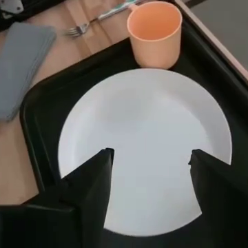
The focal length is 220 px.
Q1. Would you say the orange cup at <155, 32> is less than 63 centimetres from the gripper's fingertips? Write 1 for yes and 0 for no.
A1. 1

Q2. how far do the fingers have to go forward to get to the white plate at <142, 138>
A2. 0.238 metres

